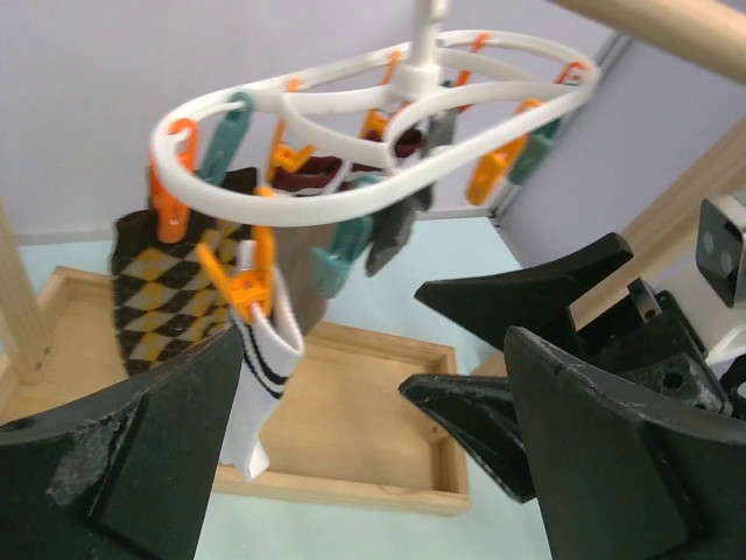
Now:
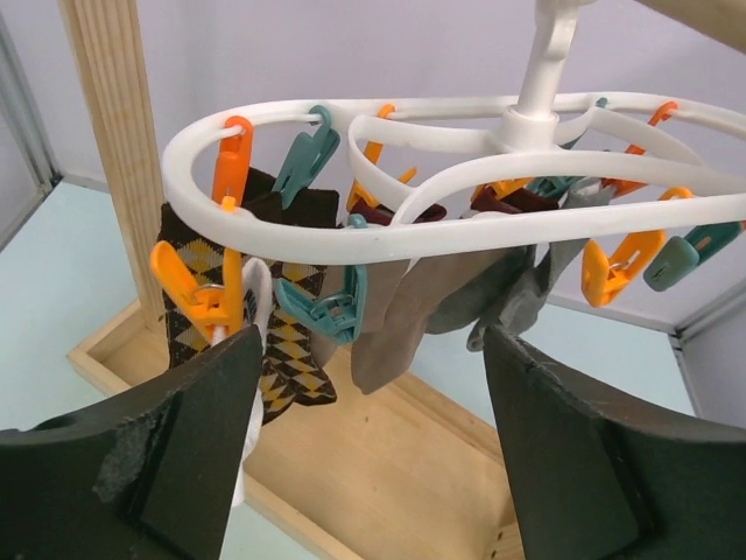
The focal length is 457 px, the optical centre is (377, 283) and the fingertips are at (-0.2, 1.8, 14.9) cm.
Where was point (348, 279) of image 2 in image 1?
[339, 236]
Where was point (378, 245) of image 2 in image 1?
[391, 193]
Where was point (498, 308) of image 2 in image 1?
[389, 232]
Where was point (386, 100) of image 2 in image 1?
[290, 76]
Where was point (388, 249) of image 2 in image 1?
[396, 193]
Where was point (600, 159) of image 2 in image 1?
[476, 90]
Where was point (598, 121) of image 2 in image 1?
[446, 59]
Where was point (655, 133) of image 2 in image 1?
[488, 61]
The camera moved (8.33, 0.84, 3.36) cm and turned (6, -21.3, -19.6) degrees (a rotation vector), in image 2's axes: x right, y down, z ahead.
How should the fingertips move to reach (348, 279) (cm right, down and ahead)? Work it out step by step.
Same point in image 1: (339, 236)
Lens distortion: small
With the camera's turn undone = (339, 236) rotated by (-6, 21.3, 19.6) degrees = (520, 302)
Shift in x = 520 - 348 = 172 px
Pixels from centre = 520 - 377 = 143 px
Depth = (focal length × move right - pixels from centre × move ahead) / shift = (457 × 8.33 - 143 × 3.36) / 172 = (3806.81 - 480.48) / 172 = 3326.33 / 172 = 19.3 cm
Right of the camera = (x - centre x) × depth / focal length = (348 - 377) × 19.3 / 457 = -1.2 cm
Down from the camera = (y - centre y) × depth / focal length = (279 - 283) × 19.3 / 457 = -0.2 cm
Offset = (right, down, depth) - fingertips = (-1.2, -0.2, 19.3) - (-0.2, 1.8, 14.9) = (-1.0, -2.0, 4.4) cm
Between the fingers? no
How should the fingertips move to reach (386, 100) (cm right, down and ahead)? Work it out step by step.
Same point in image 1: (290, 76)
Lens distortion: small
With the camera's turn undone = (290, 76) rotated by (-6, 21.3, 19.6) degrees = (525, 139)
Shift in x = 525 - 386 = 139 px
Pixels from centre = 525 - 377 = 148 px
Depth = (focal length × move right - pixels from centre × move ahead) / shift = (457 × 8.33 - 148 × 3.36) / 139 = (3806.81 - 497.28) / 139 = 3309.53 / 139 = 23.8 cm
Right of the camera = (x - centre x) × depth / focal length = (386 - 377) × 23.8 / 457 = 0.5 cm
Down from the camera = (y - centre y) × depth / focal length = (100 - 283) × 23.8 / 457 = -9.5 cm
Offset = (right, down, depth) - fingertips = (0.5, -9.5, 23.8) - (-0.2, 1.8, 14.9) = (0.7, -11.3, 8.9) cm
Between the fingers? no
